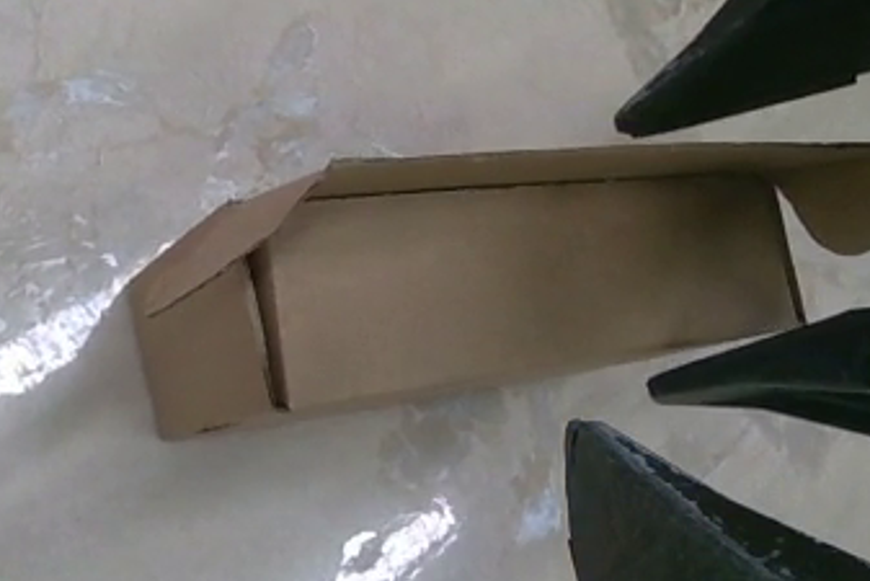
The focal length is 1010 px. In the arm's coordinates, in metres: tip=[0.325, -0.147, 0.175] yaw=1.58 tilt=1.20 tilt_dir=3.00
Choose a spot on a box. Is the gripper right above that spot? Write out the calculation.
Box: at (375, 280)
Going straight down, the gripper lands at: (84, 525)
Offset right in the picture: about 0.050 m
Offset up in the picture: about 0.053 m
Picture right, in the arm's axes = (cos(yaw), sin(yaw)) = (cos(1.58), sin(1.58)) = (-0.009, 1.000)
Picture up, in the arm's axes = (-sin(yaw), cos(yaw)) = (-1.000, -0.009)
Move = offset right * picture right + offset up * picture up = 0.050 * (-0.009, 1.000) + 0.053 * (-1.000, -0.009) = (-0.053, 0.050) m
New position = tip + move = (0.325, -0.147) + (-0.053, 0.050) = (0.272, -0.097) m
Length of the move = sqrt((-0.053)^2 + 0.050^2) = 0.073 m
Lined up (within 0.02 m)? 0.073 >= 0.02, so no
